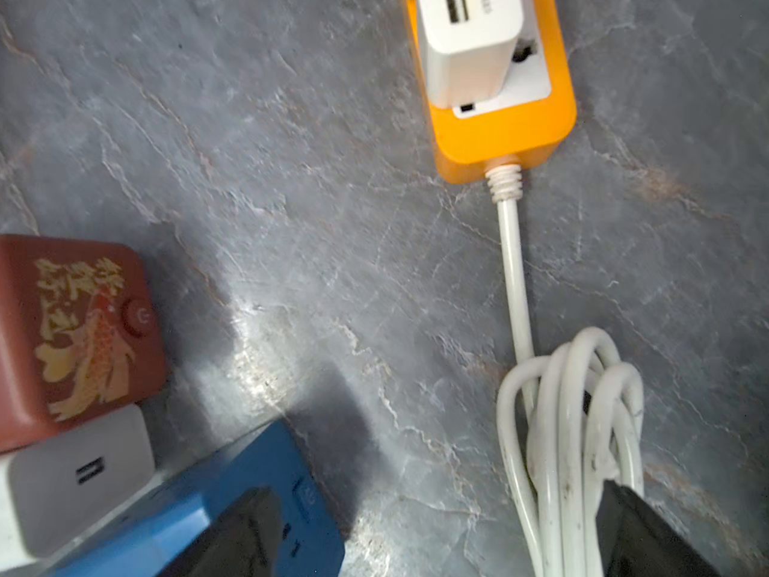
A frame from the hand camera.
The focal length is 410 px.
I need to center on the blue adapter at (129, 568). Shift left or right? Tell me briefly.
My answer: left.
Looking through the gripper camera, what's the vertical distance between the gripper's aim line and the blue adapter at (129, 568) in cm? Answer in a sentence.
Move 2.5 centimeters down.
